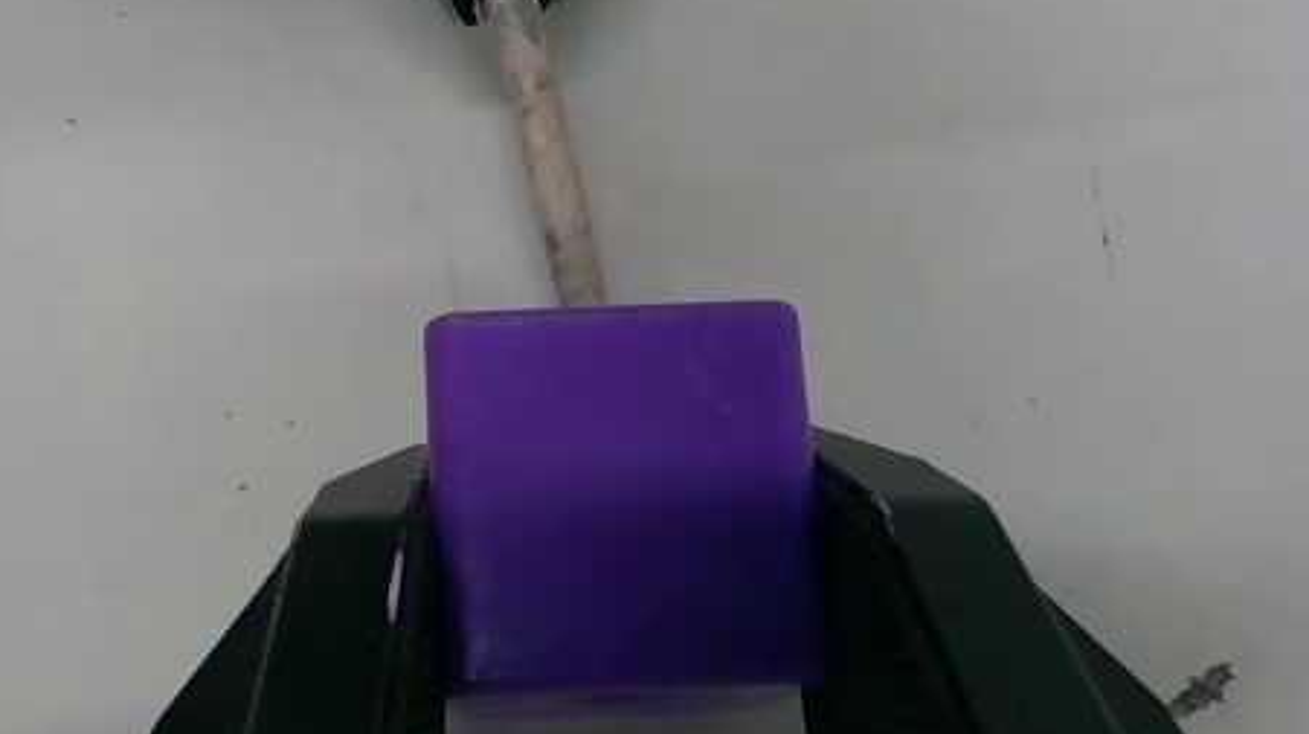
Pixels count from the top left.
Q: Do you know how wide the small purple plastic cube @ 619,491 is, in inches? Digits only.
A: 1.0
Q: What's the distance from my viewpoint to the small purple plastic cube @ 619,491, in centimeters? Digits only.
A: 7.9
